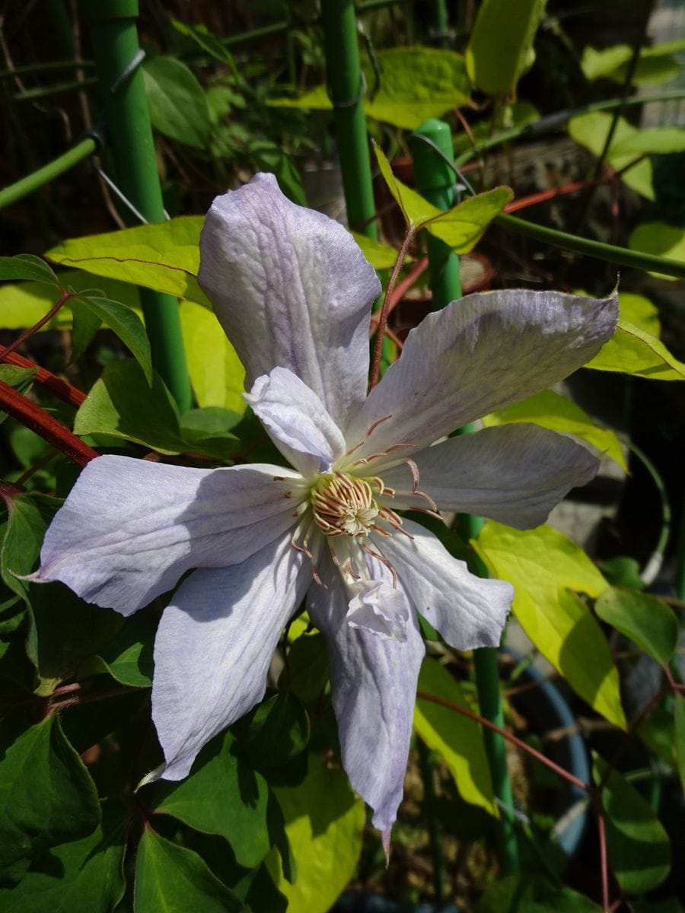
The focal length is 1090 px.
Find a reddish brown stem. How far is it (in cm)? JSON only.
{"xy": [508, 736], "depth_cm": 31.9}
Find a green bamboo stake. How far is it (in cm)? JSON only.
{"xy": [450, 289], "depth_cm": 29.4}
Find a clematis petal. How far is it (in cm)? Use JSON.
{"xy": [370, 697], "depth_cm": 23.6}
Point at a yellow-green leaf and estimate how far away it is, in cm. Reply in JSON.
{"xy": [556, 606], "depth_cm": 30.9}
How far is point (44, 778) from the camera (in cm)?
22.3
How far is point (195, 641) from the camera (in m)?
0.217
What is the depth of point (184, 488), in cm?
21.8
